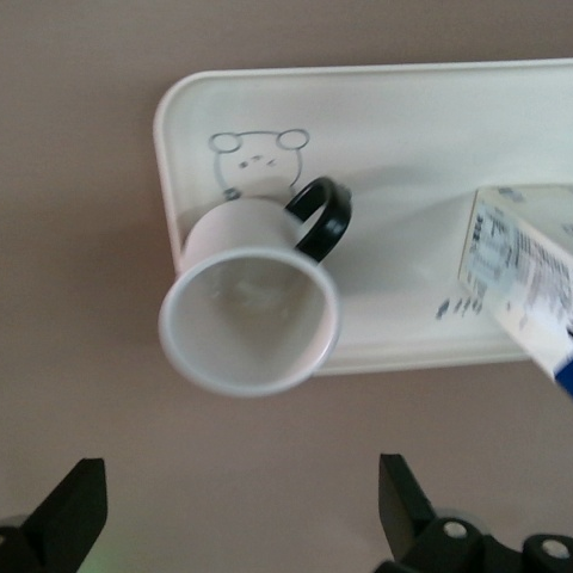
How does the arm need to move the fingertips, in the gripper frame, to reach the tray located at (390,118) (mm)? Right by 80 millimetres; up by 156 millimetres; forward by 128 millimetres.
To point directly at the milk located at (570,328), which way does the arm need to shift in the wrist camera view, upward or downward? Up.
how far is the cup located at (248,306) off the gripper line vertically in the hand cam
(in mm) Up by 37 millimetres.
How far in the gripper's pointing direction does the cup located at (248,306) lie beyond the fingertips (mm)? Roughly 168 millimetres.
